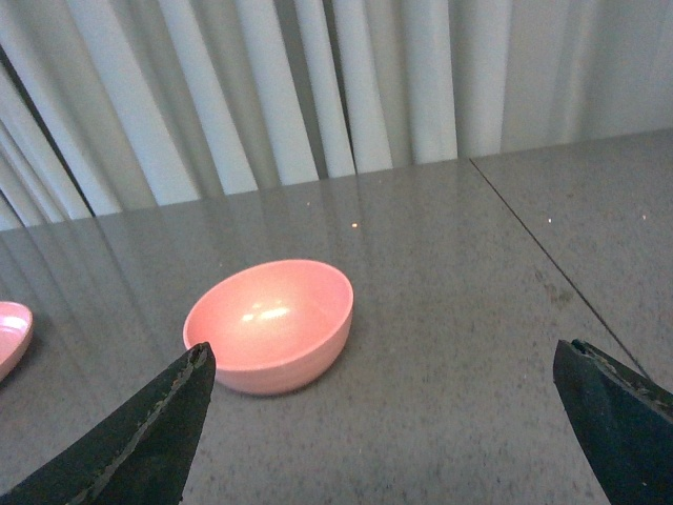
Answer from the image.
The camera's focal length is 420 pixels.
measured fingertip distance to the bowl at [274, 321]: 0.302 m
